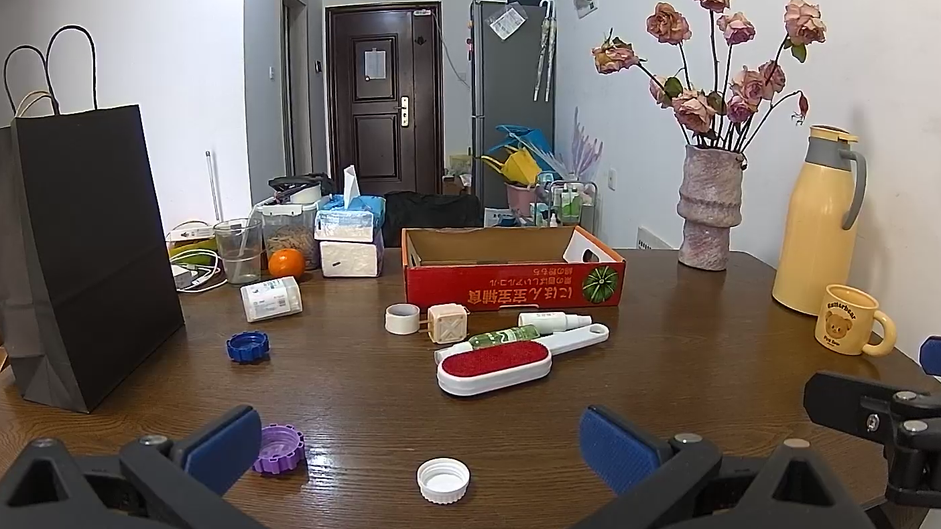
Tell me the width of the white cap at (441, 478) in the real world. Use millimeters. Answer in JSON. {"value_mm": 41}
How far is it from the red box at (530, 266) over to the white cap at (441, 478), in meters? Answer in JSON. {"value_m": 0.381}
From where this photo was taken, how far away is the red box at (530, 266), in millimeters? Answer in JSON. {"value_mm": 693}
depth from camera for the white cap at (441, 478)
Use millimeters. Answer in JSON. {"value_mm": 388}
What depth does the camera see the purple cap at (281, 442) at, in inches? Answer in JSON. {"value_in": 16.7}
